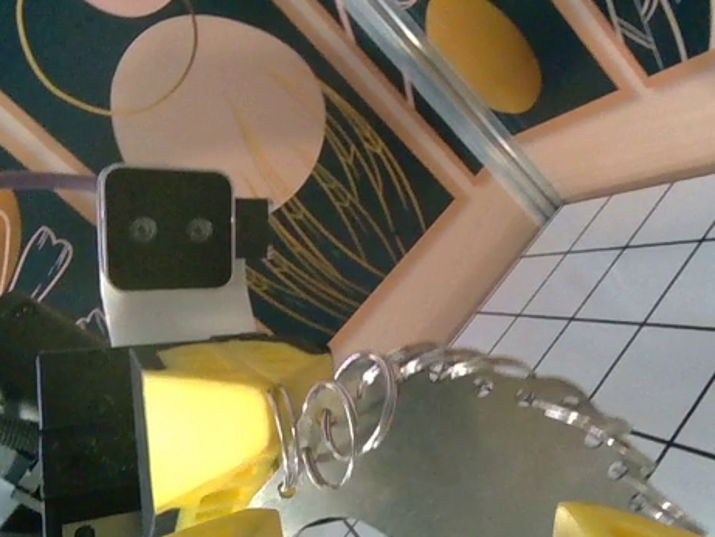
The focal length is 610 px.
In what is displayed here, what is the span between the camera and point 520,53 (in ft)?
2.339

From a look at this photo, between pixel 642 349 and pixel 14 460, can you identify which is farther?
pixel 642 349

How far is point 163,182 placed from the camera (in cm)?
21.2

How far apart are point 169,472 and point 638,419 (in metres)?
0.384

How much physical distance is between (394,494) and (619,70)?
2.035ft

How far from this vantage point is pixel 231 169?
2.544 ft

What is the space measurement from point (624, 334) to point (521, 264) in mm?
289

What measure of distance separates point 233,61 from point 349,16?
167 millimetres

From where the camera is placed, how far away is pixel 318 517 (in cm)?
13.3

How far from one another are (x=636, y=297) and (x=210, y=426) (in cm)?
49.7

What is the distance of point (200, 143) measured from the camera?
76.7 cm

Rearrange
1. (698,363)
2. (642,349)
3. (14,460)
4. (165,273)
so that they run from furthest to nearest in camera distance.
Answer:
(642,349)
(698,363)
(14,460)
(165,273)

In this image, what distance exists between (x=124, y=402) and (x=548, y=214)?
2.553ft

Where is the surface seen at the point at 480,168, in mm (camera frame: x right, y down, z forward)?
(175, -142, 875)

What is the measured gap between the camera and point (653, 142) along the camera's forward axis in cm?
66.3

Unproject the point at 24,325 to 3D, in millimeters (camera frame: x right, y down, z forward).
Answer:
(-139, 24, 264)

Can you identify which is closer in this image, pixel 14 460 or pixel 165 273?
pixel 165 273

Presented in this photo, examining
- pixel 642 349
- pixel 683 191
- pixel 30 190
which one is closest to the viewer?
pixel 642 349

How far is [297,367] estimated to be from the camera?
0.156 metres

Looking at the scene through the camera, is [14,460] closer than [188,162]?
Yes

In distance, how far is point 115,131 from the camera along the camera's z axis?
0.740 meters

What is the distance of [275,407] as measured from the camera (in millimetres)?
135

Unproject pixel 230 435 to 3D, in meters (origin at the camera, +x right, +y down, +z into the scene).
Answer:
(-0.028, 0.038, 0.138)
